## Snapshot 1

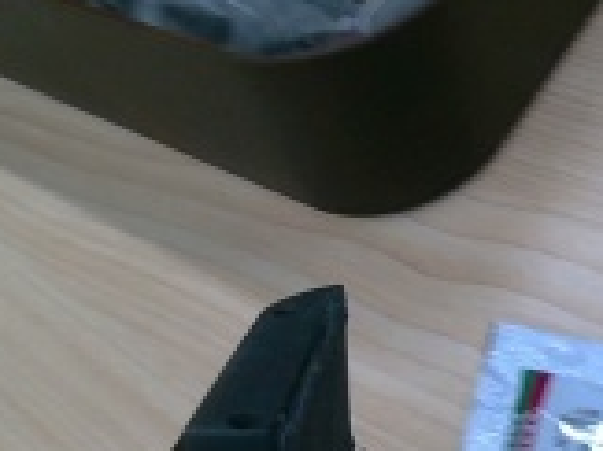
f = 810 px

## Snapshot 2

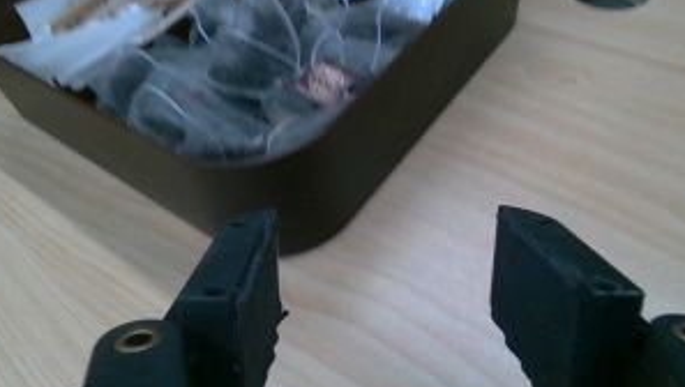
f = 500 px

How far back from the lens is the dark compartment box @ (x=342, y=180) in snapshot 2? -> 20.7 cm
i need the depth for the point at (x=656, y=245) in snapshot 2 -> 20.8 cm
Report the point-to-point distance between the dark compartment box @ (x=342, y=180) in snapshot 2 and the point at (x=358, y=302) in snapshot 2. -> 5.1 cm
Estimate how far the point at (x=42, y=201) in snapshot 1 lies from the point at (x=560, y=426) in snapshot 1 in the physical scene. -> 18.9 cm
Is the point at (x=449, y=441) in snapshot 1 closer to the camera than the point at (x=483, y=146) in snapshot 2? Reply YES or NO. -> YES
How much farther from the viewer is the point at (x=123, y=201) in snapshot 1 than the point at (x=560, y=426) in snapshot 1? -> 9.7 cm
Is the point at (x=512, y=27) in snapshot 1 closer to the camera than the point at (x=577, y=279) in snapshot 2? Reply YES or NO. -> NO
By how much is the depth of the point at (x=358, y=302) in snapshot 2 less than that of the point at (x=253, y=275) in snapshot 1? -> 3.3 cm
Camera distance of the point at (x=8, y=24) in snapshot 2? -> 29.1 cm
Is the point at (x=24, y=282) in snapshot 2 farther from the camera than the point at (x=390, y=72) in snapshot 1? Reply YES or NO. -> YES
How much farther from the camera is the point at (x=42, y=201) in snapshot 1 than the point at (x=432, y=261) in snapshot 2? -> 7.4 cm
